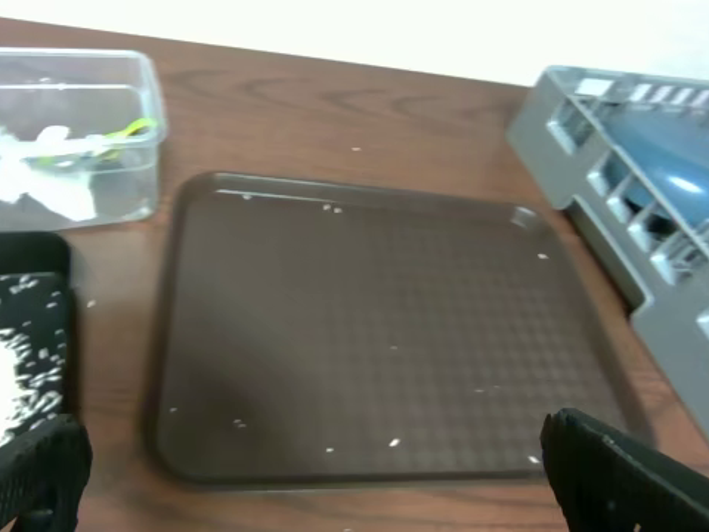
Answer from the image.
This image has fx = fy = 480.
1. The spot at (372, 185): how much farther than the spot at (609, 370)? (in m) Leave out the unit.
0.084
2. Are the camera and the spot at (101, 401) separated by more than 0.64 m? Return a boolean.
False
3. The spot at (367, 315) or the spot at (276, 173): which one is nearer the camera?
spot at (367, 315)
